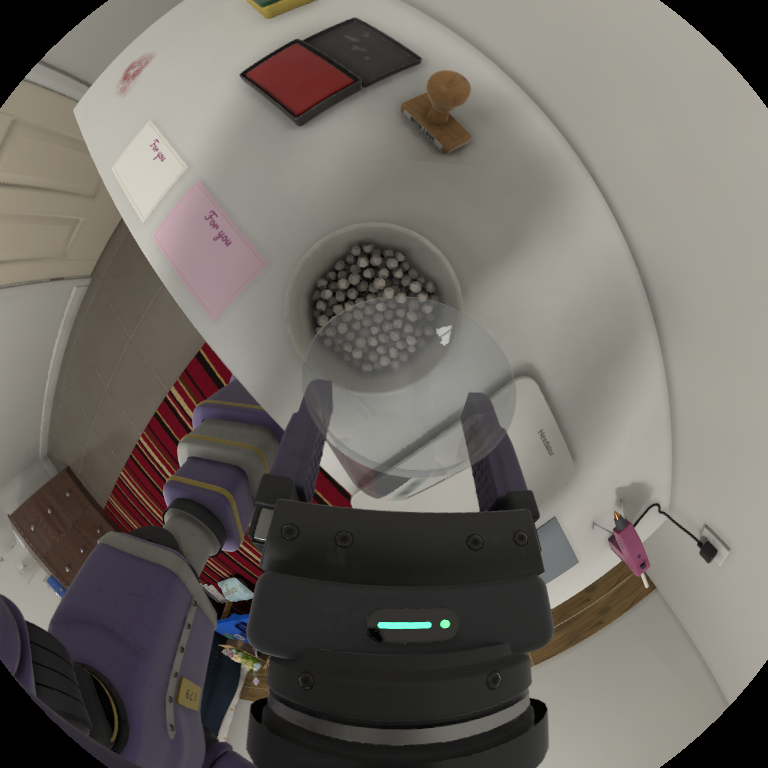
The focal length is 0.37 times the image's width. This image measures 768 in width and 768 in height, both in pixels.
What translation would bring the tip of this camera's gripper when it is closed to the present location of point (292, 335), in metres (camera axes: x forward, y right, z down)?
(0.055, -0.069, -0.040)

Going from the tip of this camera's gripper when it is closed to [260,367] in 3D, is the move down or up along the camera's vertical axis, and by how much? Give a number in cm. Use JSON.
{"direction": "up", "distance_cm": 2.2}

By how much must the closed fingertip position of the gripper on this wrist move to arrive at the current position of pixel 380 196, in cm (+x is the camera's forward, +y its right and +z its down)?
(7.0, -1.0, -16.2)

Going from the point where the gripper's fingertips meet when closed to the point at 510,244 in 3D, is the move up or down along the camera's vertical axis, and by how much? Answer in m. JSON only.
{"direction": "up", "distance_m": 0.130}

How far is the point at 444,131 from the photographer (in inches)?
6.53

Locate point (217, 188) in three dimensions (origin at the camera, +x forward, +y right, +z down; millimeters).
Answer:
(187, -153, -180)

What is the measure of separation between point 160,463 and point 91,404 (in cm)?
64.8

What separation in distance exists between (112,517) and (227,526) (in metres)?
2.346

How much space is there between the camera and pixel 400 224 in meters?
0.208

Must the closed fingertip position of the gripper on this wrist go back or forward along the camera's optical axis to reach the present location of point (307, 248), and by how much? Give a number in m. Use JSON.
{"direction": "forward", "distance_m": 0.082}

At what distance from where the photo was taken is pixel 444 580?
52 mm

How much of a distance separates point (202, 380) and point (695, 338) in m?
1.436

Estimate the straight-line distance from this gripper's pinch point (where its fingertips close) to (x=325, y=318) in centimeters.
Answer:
10.0

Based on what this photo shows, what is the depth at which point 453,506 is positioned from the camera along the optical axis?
27.6cm

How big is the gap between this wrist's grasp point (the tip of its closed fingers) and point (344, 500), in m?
1.270

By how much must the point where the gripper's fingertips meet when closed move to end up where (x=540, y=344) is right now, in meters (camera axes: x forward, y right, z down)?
(0.112, 0.142, -0.045)

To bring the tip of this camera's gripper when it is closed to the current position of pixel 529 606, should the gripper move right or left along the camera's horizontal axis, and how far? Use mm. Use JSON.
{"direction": "right", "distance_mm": 26}

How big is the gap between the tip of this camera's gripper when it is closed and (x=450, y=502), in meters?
0.195

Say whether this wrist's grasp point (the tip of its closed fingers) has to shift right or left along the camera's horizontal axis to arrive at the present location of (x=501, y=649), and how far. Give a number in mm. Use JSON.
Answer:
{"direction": "right", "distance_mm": 16}

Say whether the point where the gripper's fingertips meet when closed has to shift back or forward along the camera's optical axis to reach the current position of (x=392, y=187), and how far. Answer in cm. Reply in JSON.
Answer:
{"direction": "forward", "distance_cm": 6.7}
